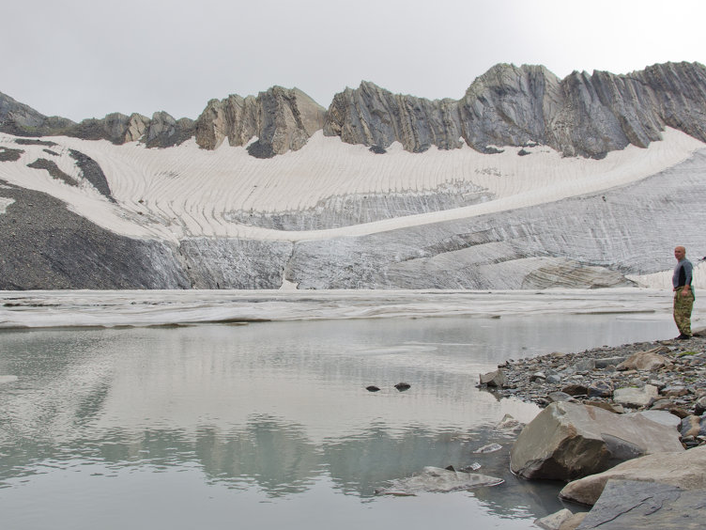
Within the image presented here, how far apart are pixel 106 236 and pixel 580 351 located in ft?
88.2

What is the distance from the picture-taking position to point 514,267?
123ft

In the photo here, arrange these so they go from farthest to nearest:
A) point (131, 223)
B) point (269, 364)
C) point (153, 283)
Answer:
point (131, 223)
point (153, 283)
point (269, 364)

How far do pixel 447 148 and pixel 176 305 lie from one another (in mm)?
45730

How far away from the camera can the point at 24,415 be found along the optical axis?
6129 millimetres

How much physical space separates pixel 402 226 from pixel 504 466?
34799mm

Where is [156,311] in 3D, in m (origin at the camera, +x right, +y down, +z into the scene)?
(-6.11, 1.44, 19.43)

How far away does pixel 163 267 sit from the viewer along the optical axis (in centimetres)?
3303

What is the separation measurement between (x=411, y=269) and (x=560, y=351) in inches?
982

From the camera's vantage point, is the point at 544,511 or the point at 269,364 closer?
the point at 544,511

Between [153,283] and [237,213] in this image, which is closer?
[153,283]

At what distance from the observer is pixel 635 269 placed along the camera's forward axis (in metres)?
38.7

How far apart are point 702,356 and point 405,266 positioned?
28.1 metres

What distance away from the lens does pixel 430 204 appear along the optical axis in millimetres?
50966

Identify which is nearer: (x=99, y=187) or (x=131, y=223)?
(x=131, y=223)

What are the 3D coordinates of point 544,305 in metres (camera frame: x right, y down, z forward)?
(7.33, 1.57, 24.73)

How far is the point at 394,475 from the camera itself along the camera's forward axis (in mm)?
4578

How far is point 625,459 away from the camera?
4557mm

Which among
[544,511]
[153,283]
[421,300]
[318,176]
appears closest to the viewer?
[544,511]

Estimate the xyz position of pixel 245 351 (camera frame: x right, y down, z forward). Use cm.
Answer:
(-197, 158, 1148)

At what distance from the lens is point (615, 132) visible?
5877 cm

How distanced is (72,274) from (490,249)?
23284 millimetres

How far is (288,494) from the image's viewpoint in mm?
4110
